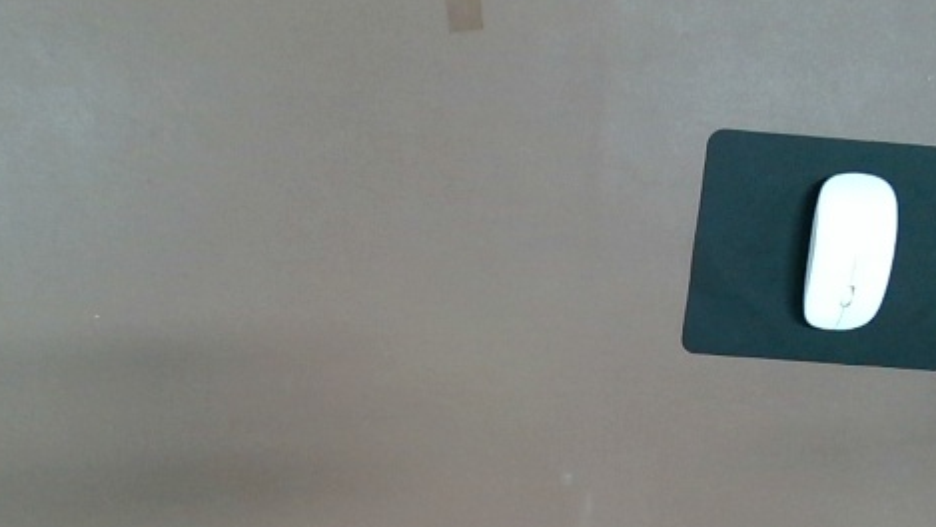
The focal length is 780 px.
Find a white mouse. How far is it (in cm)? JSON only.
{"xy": [857, 210], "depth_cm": 54.0}
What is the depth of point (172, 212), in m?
0.56
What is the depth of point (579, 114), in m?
0.54
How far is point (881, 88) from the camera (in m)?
0.54
